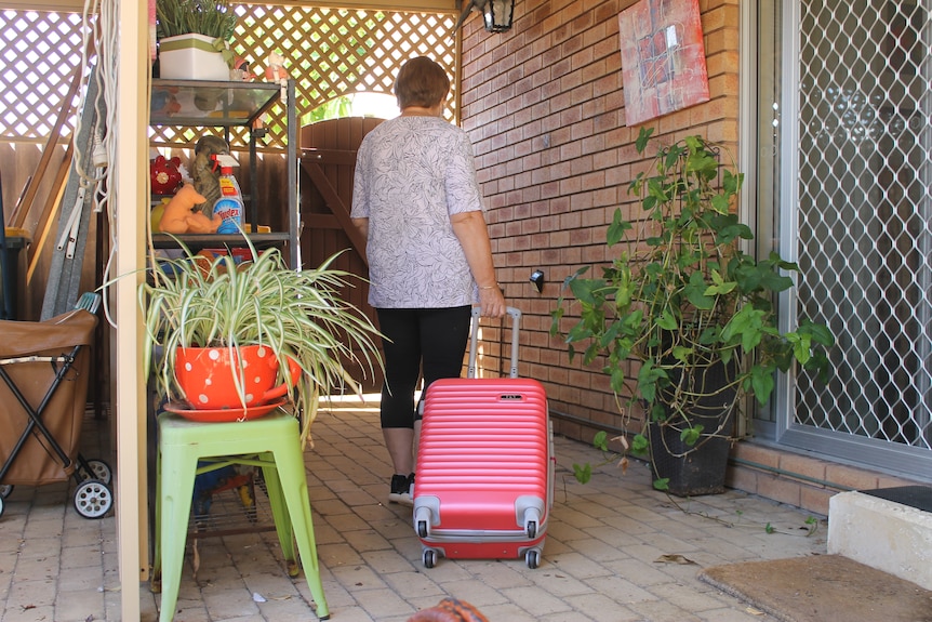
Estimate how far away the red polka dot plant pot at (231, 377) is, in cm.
222.1
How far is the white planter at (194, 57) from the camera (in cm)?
286.3
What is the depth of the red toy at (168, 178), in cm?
328.9
